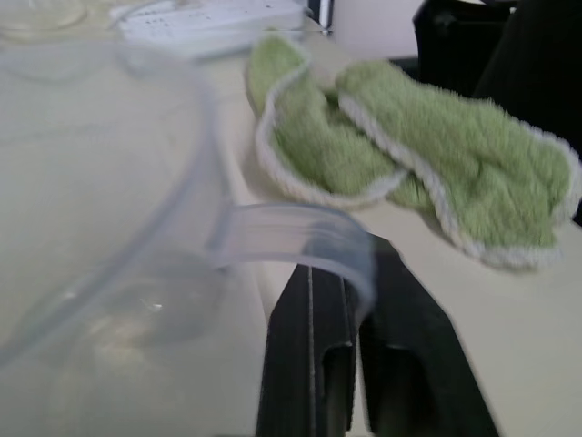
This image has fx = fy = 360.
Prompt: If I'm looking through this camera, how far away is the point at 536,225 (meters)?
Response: 0.185m

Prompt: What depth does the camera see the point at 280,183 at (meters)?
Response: 0.200m

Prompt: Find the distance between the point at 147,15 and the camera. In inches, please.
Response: 14.2in

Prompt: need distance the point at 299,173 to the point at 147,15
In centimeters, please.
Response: 27.8cm

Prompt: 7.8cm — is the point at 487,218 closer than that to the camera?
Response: no

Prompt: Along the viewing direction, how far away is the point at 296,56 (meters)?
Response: 0.304m

